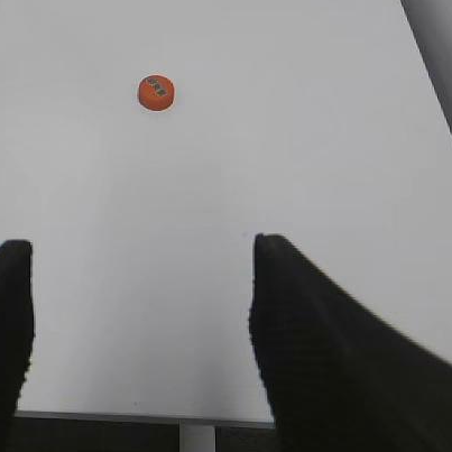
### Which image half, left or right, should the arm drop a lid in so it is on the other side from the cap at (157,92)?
Right.

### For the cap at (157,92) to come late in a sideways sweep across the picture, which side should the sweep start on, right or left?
Right.

